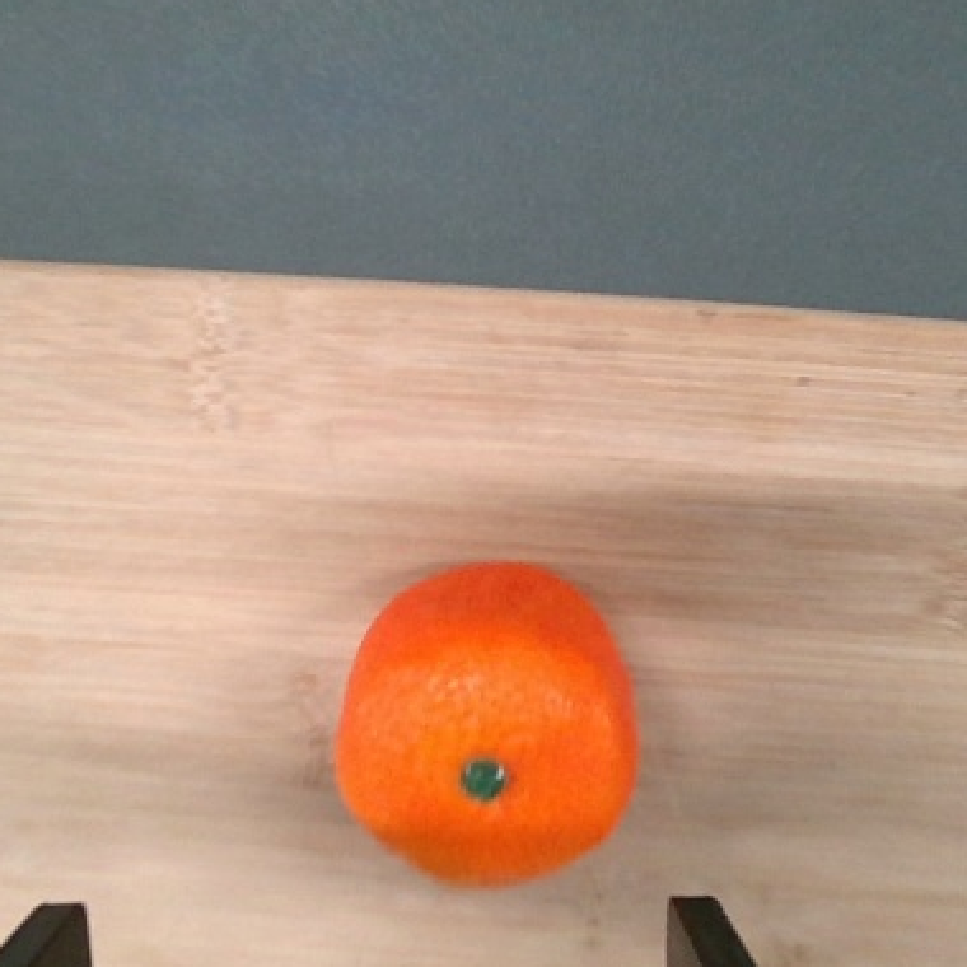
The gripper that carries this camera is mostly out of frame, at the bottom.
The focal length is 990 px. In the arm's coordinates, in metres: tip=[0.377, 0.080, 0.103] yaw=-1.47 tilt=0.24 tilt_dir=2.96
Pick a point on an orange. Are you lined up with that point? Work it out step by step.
Orange: pixel (487, 723)
Going straight down, the gripper lands at: (409, 826)
Error right in the image ≈ 0.016 m
Error up in the image ≈ 0.023 m
Image right, in the arm's axes = (cos(yaw), sin(yaw)) = (cos(-1.47), sin(-1.47)) = (0.101, -0.995)
Image up, in the arm's axes = (-sin(yaw), cos(yaw)) = (0.995, 0.101)
Move = error right * image right + error up * image up = 0.016 * (0.101, -0.995) + 0.023 * (0.995, 0.101) = (0.025, -0.014) m
Target = tip + move = (0.377, 0.080) + (0.025, -0.014) = (0.402, 0.066) m
Distance to move = sqrt(0.025^2 + (-0.014)^2) = 0.029 m
Lined up (within 0.02 m)? 0.029 >= 0.02, so no
